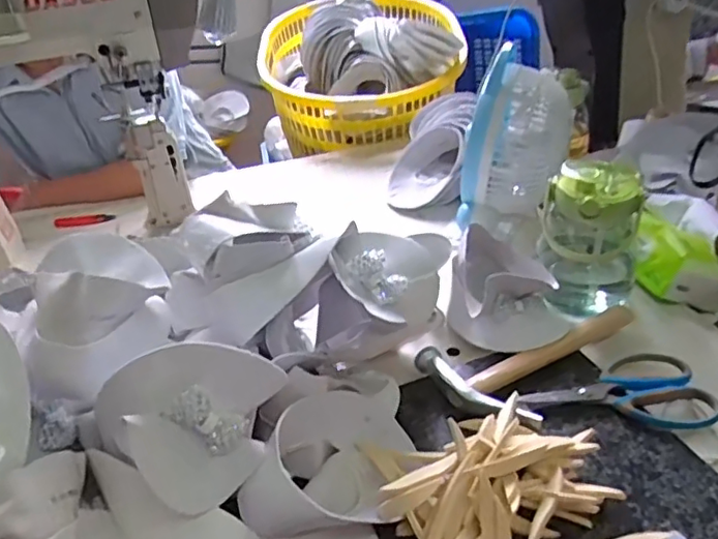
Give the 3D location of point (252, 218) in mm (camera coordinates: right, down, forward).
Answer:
(-105, -50, 596)

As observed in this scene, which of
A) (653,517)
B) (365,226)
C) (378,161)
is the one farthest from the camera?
(378,161)

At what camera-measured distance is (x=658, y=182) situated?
94.0cm

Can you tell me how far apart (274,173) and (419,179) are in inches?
12.85

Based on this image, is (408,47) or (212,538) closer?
(212,538)

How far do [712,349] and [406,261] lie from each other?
1.214 ft

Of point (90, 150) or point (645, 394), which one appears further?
point (90, 150)

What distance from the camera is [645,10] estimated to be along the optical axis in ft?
3.423

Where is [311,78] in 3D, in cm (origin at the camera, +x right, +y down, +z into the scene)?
(-10.6, -43.0, 135.2)

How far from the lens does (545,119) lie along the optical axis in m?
0.829

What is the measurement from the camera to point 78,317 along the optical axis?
1.394 feet

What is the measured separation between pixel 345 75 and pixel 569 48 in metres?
0.456

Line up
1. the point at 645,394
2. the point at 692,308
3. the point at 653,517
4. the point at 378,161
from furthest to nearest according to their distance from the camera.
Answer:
the point at 378,161, the point at 692,308, the point at 645,394, the point at 653,517

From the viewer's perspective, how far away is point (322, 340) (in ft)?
1.914

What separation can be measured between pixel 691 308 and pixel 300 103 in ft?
2.748

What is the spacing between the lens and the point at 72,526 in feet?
1.287

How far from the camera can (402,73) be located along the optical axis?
1.306 metres

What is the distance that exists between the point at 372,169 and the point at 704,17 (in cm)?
92.7

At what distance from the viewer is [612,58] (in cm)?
106.8

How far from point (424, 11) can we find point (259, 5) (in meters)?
0.730

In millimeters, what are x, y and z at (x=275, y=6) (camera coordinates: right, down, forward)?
(-291, -918, 2095)

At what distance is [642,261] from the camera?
0.740 metres

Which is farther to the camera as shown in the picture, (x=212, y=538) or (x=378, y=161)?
(x=378, y=161)
